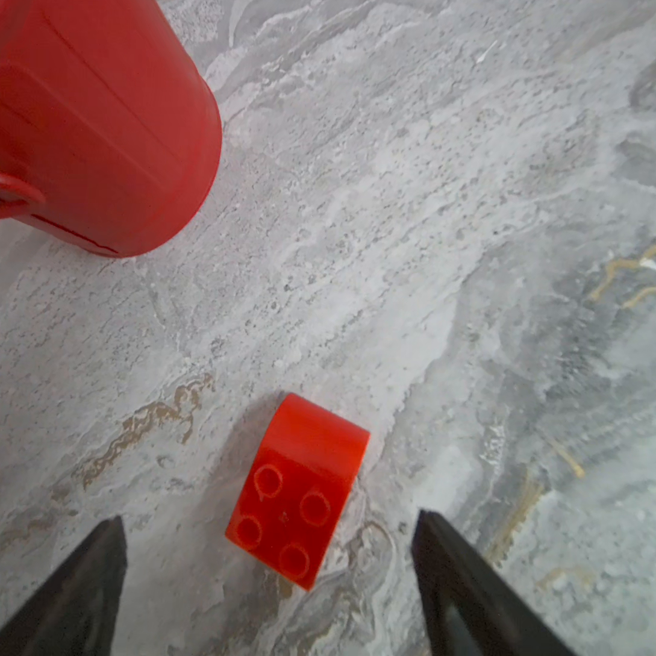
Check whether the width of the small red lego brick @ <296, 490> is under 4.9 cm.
Yes.

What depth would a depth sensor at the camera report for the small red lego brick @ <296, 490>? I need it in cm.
12.9 cm.

